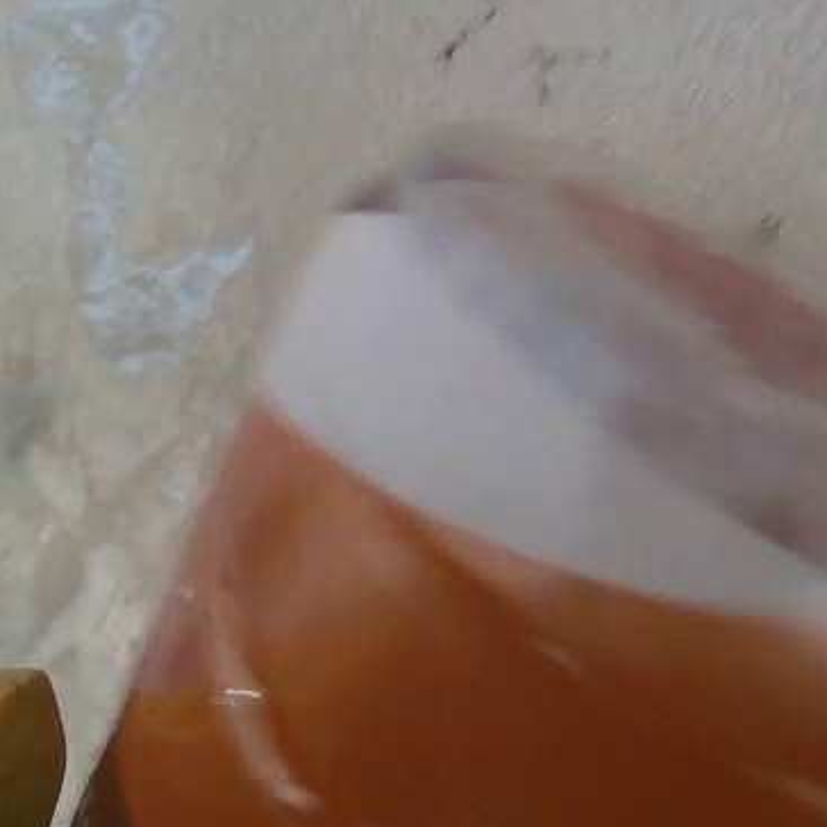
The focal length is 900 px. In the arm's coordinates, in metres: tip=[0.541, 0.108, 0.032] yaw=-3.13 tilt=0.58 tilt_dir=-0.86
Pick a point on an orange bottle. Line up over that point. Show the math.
Orange bottle: pixel (605, 580)
Spot straight below the gripper: (471, 714)
Offset right in the picture ≈ 0.015 m
Offset up in the picture ≈ 0.017 m
Picture right, in the arm's axes = (cos(yaw), sin(yaw)) = (cos(-3.13), sin(-3.13)) = (-1.000, -0.012)
Picture up, in the arm's axes = (-sin(yaw), cos(yaw)) = (0.012, -1.000)
Move = offset right * picture right + offset up * picture up = 0.015 * (-1.000, -0.012) + 0.017 * (0.012, -1.000) = (-0.015, -0.017) m
Goal = tip + move = (0.541, 0.108) + (-0.015, -0.017) = (0.526, 0.091) m
Distance to move = sqrt((-0.015)^2 + (-0.017)^2) = 0.023 m
Lined up before the move (within 0.02 m)? 0.023 >= 0.02, so no
